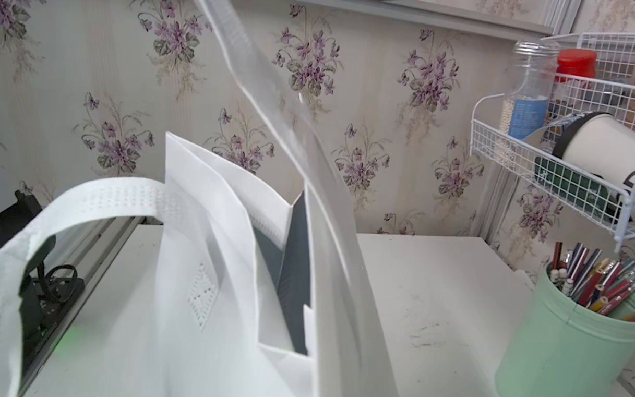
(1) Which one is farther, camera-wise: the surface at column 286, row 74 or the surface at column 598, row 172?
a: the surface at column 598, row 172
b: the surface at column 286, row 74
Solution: b
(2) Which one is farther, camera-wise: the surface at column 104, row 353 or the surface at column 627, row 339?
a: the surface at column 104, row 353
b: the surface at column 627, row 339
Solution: a
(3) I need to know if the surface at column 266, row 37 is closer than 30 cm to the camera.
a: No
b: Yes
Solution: a
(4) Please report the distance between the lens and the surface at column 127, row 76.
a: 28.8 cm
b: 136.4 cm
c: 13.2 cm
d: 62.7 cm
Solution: d
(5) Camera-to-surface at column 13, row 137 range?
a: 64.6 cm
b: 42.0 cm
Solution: a
